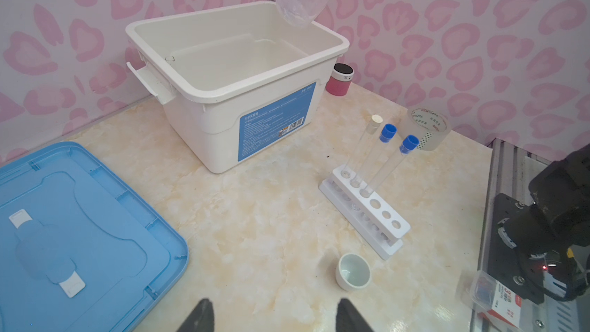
From the wrist camera's view, which side of the blue lid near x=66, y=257 faces toward the gripper: right or left?

Right.

Which half of the picture (left or right) would you mask so that the blue lid disappears?

Left.

